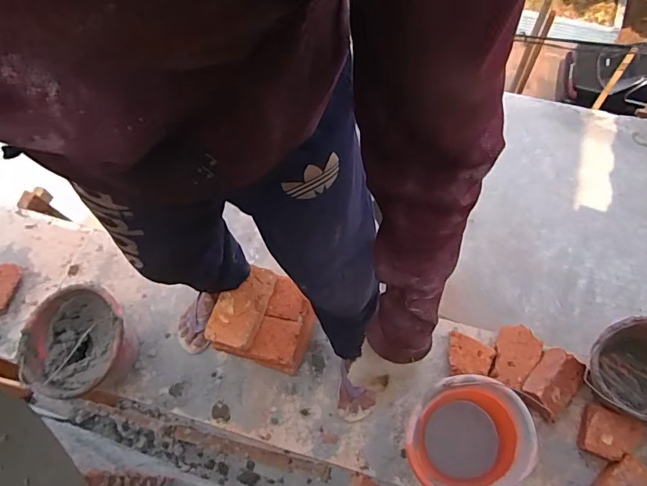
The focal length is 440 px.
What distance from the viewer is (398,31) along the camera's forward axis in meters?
0.202

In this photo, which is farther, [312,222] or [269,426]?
[269,426]

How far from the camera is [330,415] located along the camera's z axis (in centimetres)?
103.8

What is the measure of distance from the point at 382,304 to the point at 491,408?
2.067 feet

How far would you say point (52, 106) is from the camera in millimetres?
251

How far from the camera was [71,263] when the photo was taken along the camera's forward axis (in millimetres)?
1284

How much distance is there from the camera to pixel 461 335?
3.402 feet

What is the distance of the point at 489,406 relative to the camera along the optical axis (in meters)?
0.910

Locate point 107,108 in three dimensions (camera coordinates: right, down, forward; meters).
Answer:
(-0.126, -0.079, 0.263)

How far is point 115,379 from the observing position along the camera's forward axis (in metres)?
1.110

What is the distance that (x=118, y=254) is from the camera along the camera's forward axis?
1.288m

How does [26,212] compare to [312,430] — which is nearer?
[312,430]

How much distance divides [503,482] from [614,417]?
348mm

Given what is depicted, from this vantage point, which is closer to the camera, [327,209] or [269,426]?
[327,209]

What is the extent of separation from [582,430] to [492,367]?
0.224 metres

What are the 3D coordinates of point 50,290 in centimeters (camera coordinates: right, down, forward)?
(-74.8, 13.0, 125.5)

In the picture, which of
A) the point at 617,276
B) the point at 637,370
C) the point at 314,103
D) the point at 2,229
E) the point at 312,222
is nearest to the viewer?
the point at 314,103

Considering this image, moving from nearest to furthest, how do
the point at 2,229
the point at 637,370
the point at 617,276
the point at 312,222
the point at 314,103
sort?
the point at 314,103, the point at 312,222, the point at 637,370, the point at 2,229, the point at 617,276

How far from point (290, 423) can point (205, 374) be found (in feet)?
0.815

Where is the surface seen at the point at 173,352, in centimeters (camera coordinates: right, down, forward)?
(-38.3, 28.0, 114.6)

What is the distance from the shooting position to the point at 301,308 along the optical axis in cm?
106.5

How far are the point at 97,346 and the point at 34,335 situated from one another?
139mm

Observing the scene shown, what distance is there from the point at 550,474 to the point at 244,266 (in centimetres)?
81.7
